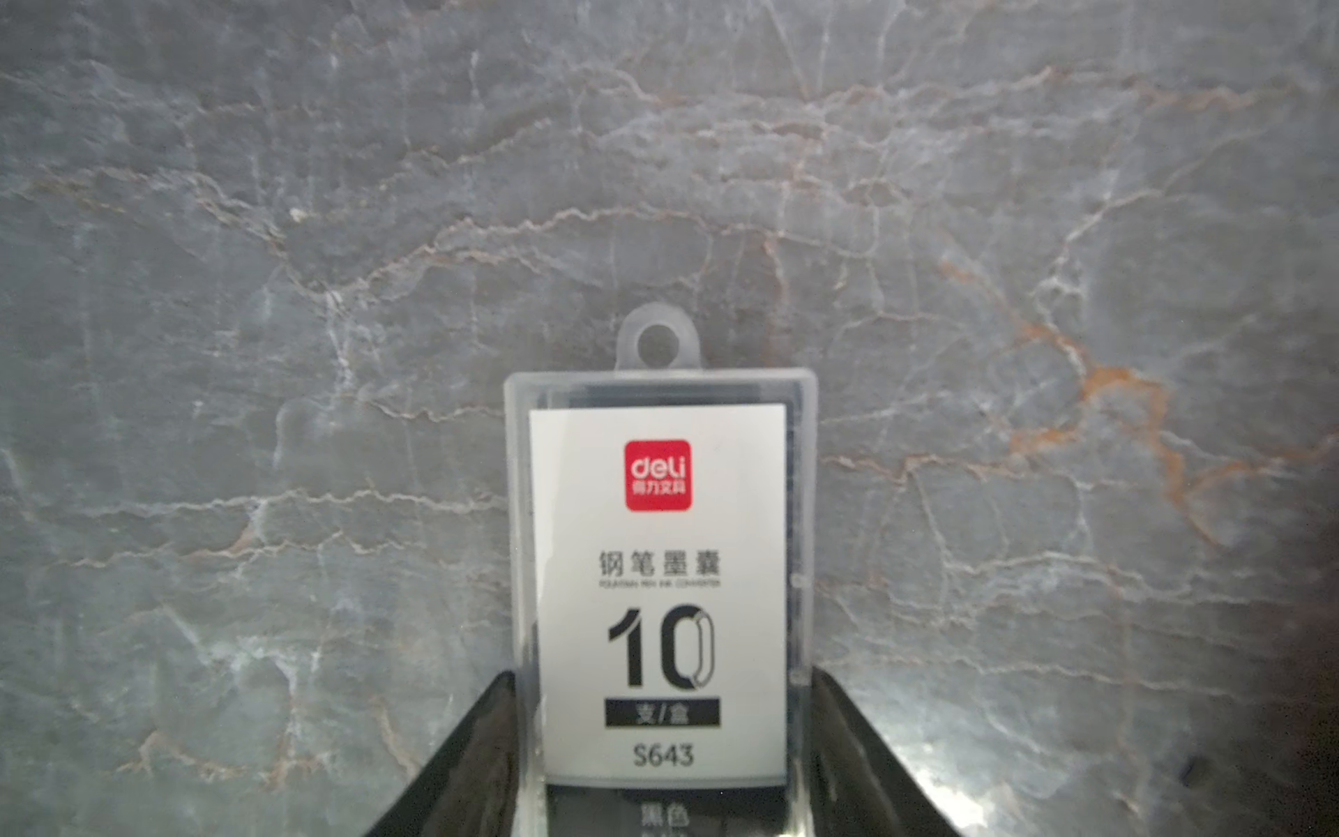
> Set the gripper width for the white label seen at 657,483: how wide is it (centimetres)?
roughly 4.6 centimetres
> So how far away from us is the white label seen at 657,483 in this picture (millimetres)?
roughly 84 millimetres
